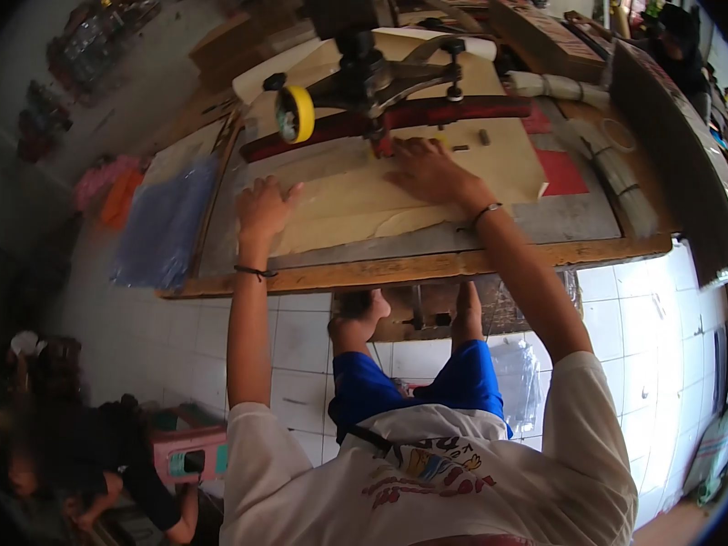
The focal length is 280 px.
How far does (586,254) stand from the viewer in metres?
0.313

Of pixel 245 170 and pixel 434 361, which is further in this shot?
pixel 434 361

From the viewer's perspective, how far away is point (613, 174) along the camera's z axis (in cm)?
30.5

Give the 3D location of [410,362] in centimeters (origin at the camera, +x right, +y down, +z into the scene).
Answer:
(20.1, 38.4, 115.1)

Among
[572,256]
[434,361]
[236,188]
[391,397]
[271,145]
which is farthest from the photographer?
[434,361]

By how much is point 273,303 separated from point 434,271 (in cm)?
116.0

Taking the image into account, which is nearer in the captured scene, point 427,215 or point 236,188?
point 427,215

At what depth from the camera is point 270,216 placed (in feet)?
1.298

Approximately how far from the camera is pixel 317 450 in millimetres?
1080

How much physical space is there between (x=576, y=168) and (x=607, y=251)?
0.151 metres

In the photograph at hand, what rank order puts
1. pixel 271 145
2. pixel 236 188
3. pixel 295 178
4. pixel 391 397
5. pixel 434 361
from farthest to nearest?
pixel 434 361
pixel 391 397
pixel 236 188
pixel 295 178
pixel 271 145

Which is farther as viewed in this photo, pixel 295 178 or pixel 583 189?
pixel 295 178

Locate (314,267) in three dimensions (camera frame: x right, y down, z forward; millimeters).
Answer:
(-73, -8, 407)

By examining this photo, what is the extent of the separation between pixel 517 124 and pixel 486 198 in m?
0.228

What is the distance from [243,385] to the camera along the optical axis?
333 mm

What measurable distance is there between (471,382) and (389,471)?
0.981ft

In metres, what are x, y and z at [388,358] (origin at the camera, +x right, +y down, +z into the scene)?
(0.106, 0.366, 1.161)

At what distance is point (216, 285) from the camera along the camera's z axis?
1.452ft

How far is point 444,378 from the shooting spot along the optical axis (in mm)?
623

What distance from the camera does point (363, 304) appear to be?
122.8cm

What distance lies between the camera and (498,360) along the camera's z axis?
1030 millimetres

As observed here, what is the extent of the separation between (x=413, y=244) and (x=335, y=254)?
112 mm

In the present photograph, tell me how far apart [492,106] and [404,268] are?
0.949 ft
